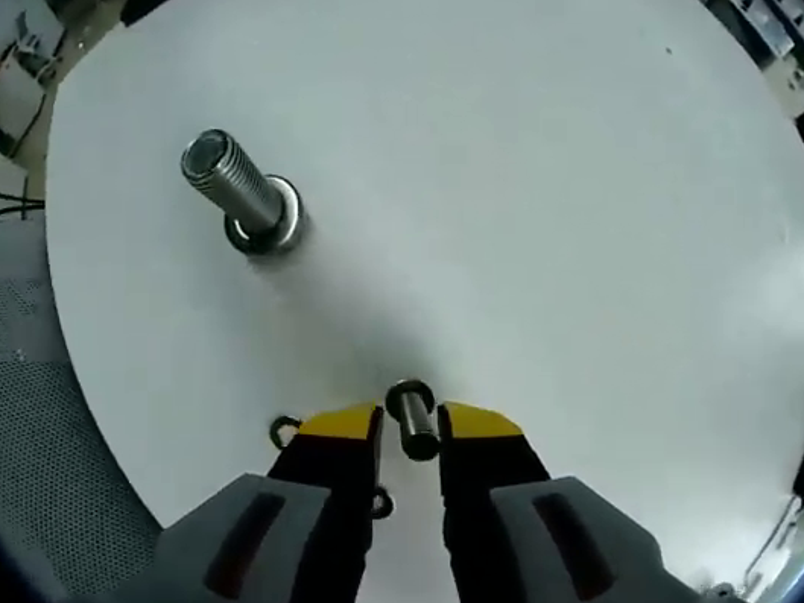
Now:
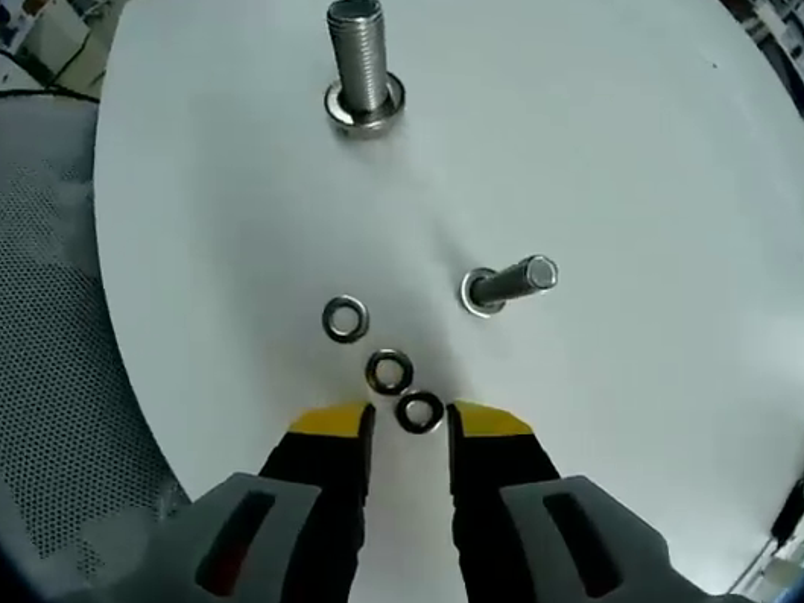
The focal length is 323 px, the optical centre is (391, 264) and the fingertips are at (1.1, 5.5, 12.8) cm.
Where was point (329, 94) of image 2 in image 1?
[228, 221]
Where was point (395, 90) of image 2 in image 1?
[291, 198]
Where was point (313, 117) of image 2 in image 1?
[221, 241]
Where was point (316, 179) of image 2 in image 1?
[237, 303]
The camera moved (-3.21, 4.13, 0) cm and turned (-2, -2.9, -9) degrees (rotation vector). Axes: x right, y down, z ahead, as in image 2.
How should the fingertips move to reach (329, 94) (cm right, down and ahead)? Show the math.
Match in image 1: (228, 221)
Lens distortion: too large to triangulate
Estimated depth ≈ 13.5 cm
Right of the camera ≈ -3.0 cm
Down from the camera ≈ -8.0 cm
Offset = (right, down, depth) - fingertips = (-3.0, -8.0, 13.5) - (1.1, 5.5, 12.8) = (-4.1, -13.5, 0.7) cm
Between the fingers? no
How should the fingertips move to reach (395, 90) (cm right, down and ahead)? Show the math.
Match in image 1: (291, 198)
Lens distortion: too large to triangulate
Estimated depth ≈ 13.3 cm
Right of the camera ≈ 0.2 cm
Down from the camera ≈ -8.0 cm
Offset = (right, down, depth) - fingertips = (0.2, -8.0, 13.3) - (1.1, 5.5, 12.8) = (-0.9, -13.5, 0.5) cm
Between the fingers? no
